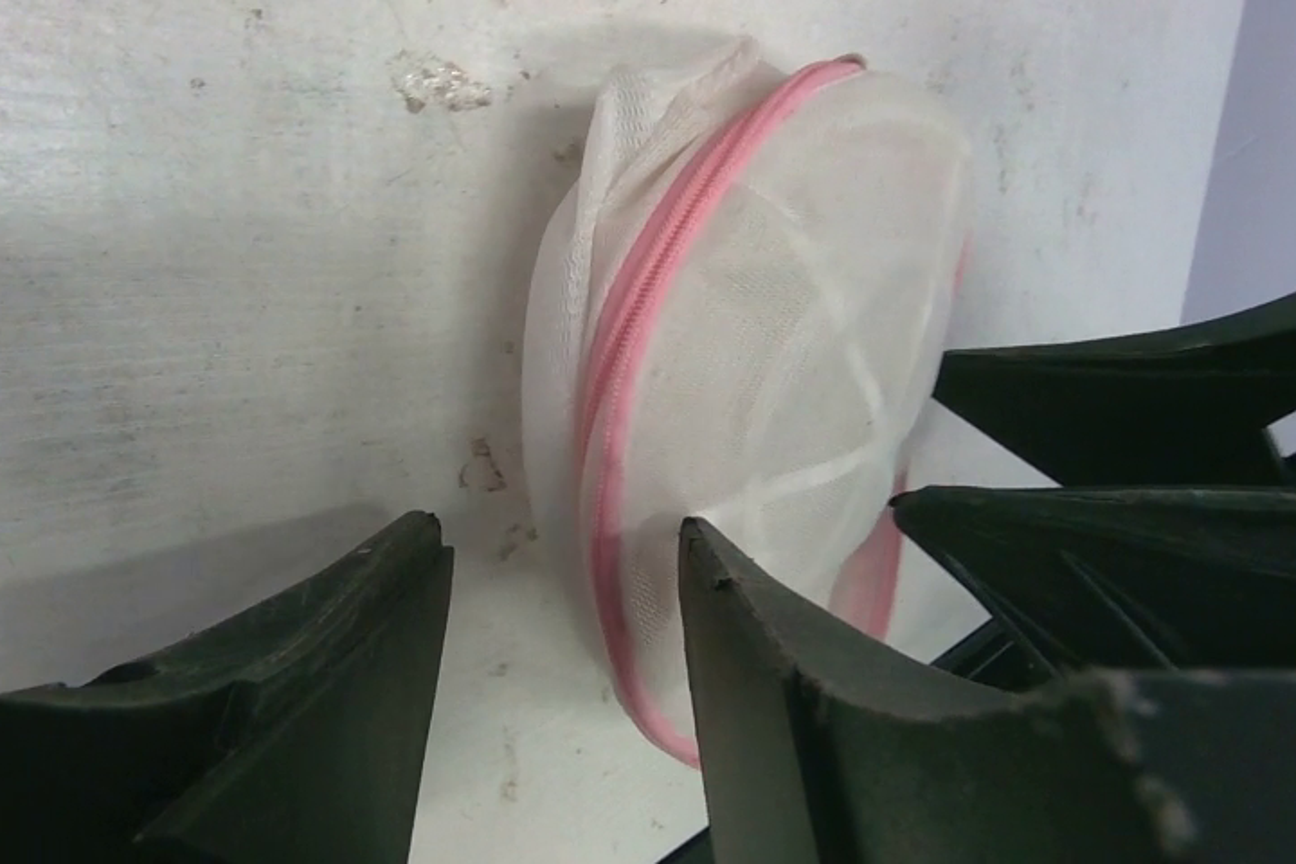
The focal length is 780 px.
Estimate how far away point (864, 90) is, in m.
0.160
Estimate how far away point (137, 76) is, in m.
0.117
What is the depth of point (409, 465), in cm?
16.3
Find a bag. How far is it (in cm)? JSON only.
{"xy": [755, 242], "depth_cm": 14.9}
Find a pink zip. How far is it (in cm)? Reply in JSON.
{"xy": [643, 279], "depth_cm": 13.8}
